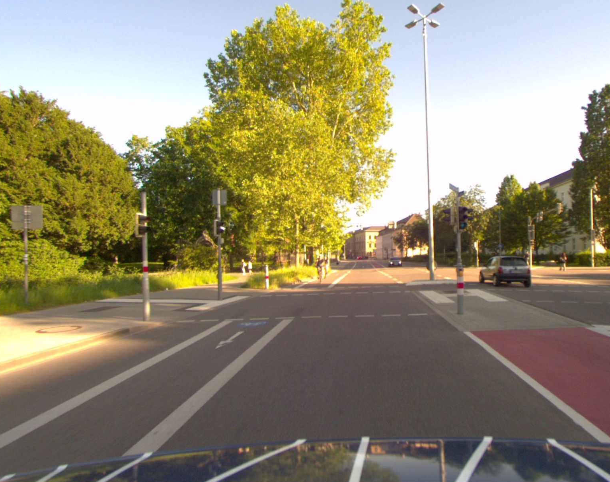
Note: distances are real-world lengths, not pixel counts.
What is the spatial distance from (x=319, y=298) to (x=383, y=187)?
31875mm

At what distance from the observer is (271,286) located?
19.8 m

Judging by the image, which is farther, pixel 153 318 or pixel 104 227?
pixel 104 227

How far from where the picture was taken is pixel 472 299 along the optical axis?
11365 mm

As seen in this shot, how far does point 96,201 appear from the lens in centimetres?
3239

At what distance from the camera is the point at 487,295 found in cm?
1202

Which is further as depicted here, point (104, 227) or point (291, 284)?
point (104, 227)

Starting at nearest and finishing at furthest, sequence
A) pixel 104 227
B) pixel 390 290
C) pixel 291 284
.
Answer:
pixel 390 290, pixel 291 284, pixel 104 227

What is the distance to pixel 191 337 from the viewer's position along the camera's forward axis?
28.4ft

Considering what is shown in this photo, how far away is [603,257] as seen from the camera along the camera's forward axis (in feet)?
112

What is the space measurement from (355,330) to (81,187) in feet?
101

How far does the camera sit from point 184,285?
884 inches

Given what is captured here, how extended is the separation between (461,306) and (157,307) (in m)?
10.4

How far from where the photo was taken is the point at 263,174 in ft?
96.4

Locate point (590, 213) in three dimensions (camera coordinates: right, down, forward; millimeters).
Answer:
(33450, -3280, 37230)

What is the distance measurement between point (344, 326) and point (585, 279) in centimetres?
1964

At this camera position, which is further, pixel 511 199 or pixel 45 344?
pixel 511 199

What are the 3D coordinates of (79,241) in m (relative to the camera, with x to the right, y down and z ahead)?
(-16.76, 0.09, 31.39)

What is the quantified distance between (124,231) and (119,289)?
17.7 meters

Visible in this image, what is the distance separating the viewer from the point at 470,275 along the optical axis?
24329 mm

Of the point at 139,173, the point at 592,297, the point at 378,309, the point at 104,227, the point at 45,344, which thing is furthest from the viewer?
the point at 139,173

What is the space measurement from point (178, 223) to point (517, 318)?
45964 millimetres

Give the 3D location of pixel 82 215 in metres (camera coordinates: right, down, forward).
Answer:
(-16.41, -1.85, 31.24)
